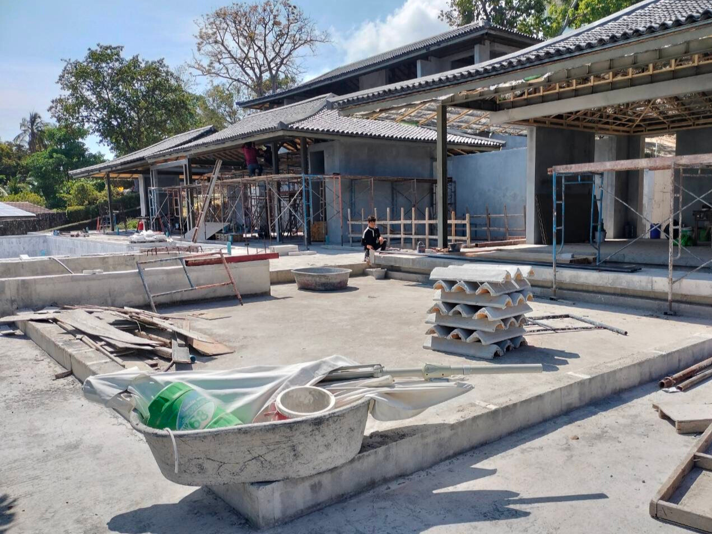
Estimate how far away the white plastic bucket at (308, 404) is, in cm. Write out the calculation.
Endpoints: (274, 406), (334, 396)
Real size ≈ 36.3 cm
Size in the image = √((334 - 274)² + (406 - 396)²) = 61 px
Focal length ≈ 600 px
Depth = focal length × real size / size in the image = 600 × 36.3 / 61 = 357.0 cm
